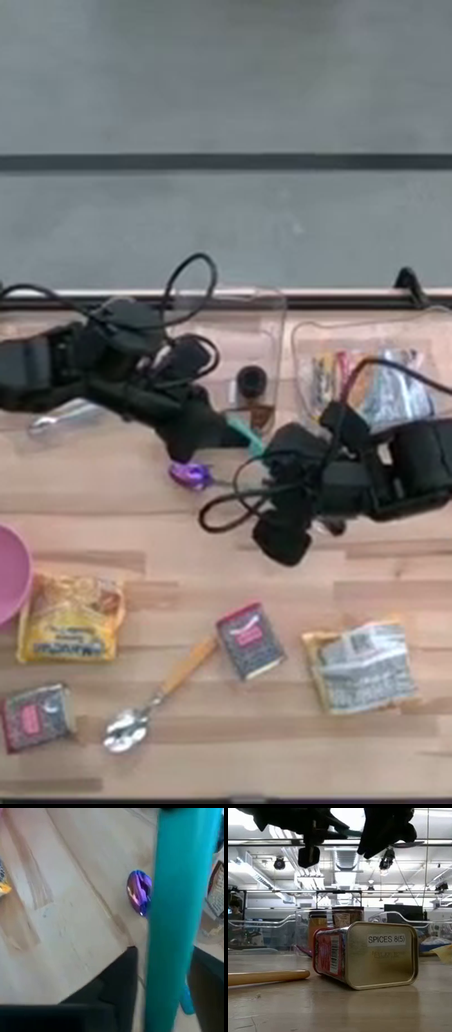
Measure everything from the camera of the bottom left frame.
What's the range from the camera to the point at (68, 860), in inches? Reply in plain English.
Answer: Looking through the camera, the point at (68, 860) is about 14.4 in away.
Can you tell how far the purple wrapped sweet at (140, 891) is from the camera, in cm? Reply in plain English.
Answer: The estimated depth of the purple wrapped sweet at (140, 891) from the camera is 30.5 cm.
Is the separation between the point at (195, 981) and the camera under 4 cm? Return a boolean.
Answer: false
